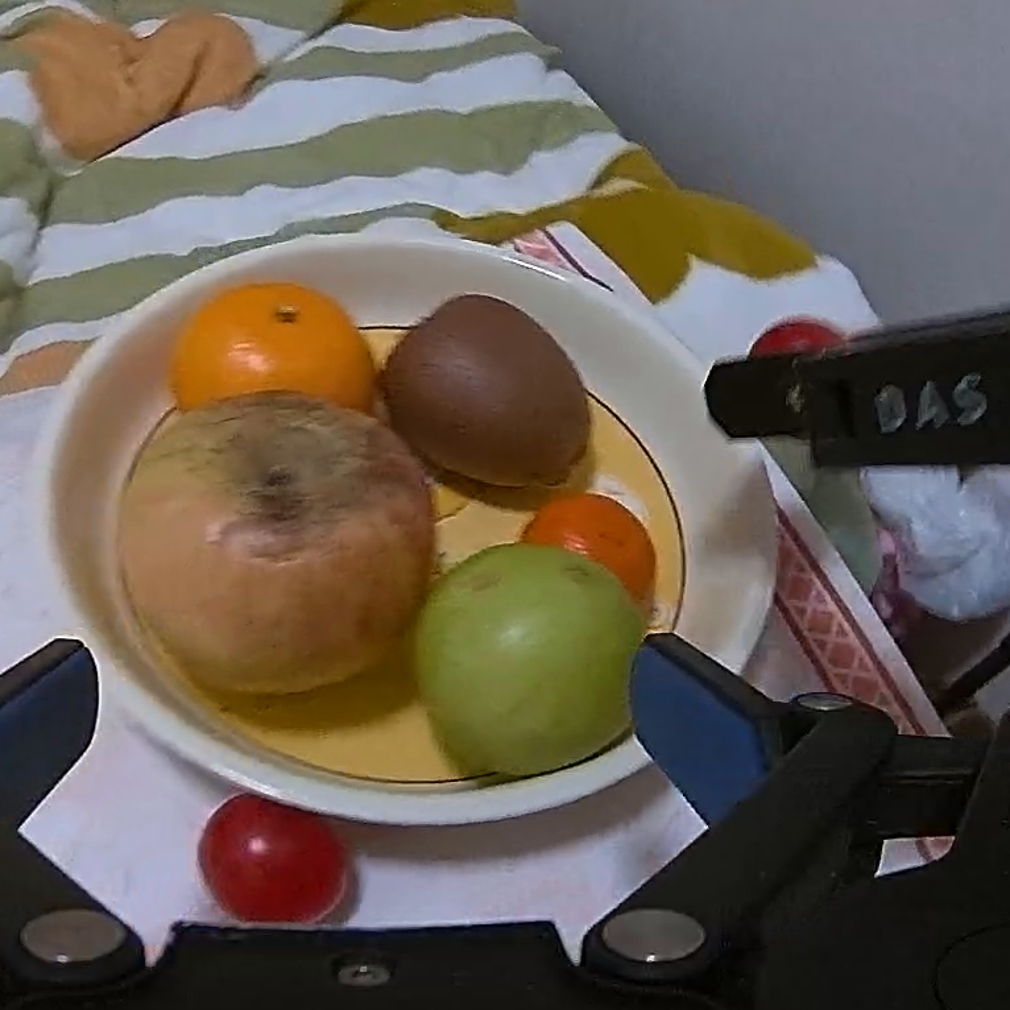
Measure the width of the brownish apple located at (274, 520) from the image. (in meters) Best guess: 0.069 meters.
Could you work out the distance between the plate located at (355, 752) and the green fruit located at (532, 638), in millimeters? Around 58 millimeters, point to point.
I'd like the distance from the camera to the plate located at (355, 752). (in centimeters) 23.0 centimeters from the camera.
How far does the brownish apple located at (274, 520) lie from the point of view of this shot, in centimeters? 20.1 centimeters, roughly.
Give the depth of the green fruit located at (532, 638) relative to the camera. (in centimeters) Its depth is about 20.1 centimeters.
